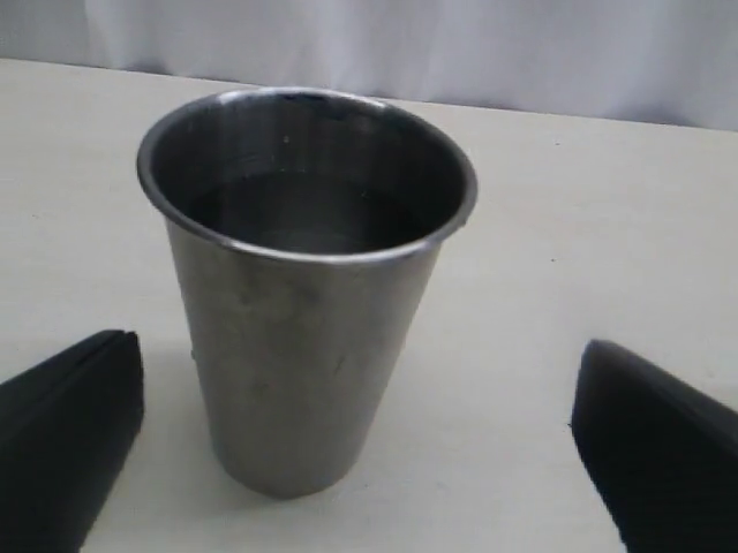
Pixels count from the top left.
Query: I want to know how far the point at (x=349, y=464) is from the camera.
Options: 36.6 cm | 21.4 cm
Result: 21.4 cm
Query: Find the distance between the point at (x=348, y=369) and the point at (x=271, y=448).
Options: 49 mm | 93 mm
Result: 49 mm
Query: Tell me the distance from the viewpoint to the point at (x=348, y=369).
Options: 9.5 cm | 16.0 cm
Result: 16.0 cm
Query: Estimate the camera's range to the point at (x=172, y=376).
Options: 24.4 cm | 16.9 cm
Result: 24.4 cm
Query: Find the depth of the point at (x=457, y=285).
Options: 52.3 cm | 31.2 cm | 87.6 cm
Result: 31.2 cm
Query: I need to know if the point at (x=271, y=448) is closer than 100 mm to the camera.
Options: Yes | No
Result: No
